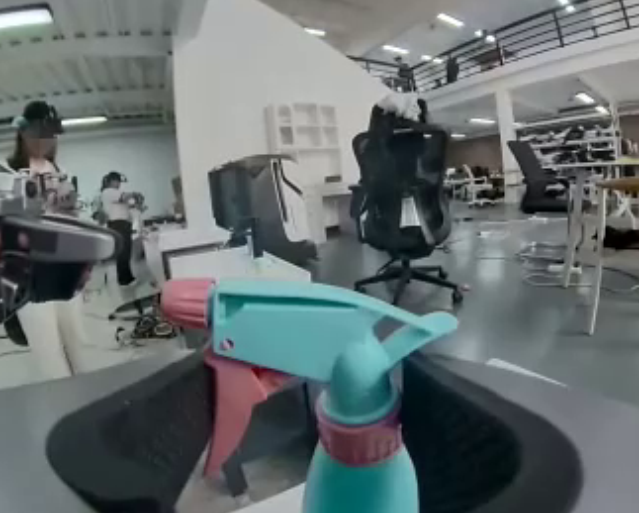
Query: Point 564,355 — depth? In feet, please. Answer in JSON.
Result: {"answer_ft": 3.6}
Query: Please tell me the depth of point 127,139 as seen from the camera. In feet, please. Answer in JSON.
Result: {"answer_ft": 14.1}
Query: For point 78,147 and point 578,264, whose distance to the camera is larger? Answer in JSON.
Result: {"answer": "point 78,147"}
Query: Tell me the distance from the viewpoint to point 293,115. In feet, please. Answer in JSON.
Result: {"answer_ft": 12.2}
